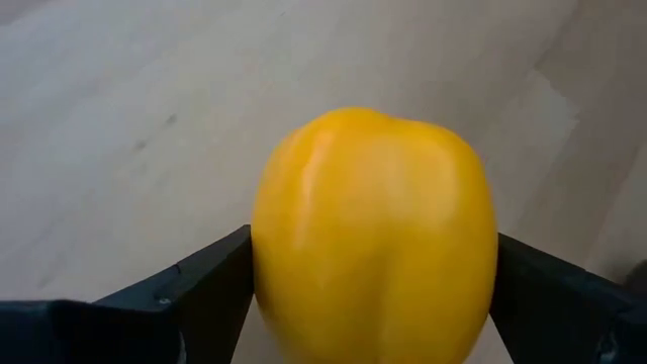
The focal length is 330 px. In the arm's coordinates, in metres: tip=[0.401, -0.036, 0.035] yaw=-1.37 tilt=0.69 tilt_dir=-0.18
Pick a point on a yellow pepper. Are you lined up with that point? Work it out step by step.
Yellow pepper: at (374, 238)
Spot straight below the gripper: (356, 242)
Error right in the image ≈ -0.008 m, after correcting for the viewing angle (in raw pixels, the point is right of the landing spot)
Error up in the image ≈ -0.003 m
Image right, in the arm's axes = (cos(yaw), sin(yaw)) = (cos(-1.37), sin(-1.37)) = (0.199, -0.980)
Image up, in the arm's axes = (-sin(yaw), cos(yaw)) = (0.980, 0.199)
Move = error right · image right + error up · image up = -0.008 · (0.199, -0.980) + (-0.003) · (0.980, 0.199) = (-0.005, 0.007) m
Target = tip + move = (0.401, -0.036) + (-0.005, 0.007) = (0.396, -0.029) m
Distance to move = √((-0.005)² + 0.007²) = 0.009 m
Lined up (within 0.02 m)? 0.009 < 0.02, so yes
